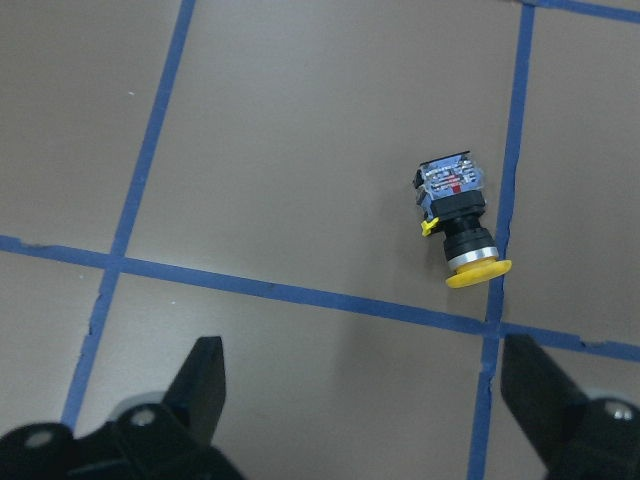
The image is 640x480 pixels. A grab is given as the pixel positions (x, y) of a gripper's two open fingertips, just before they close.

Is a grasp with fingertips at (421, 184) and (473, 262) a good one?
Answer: No

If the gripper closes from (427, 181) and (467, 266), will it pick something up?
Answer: No

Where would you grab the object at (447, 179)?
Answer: [[401, 235], [494, 215]]

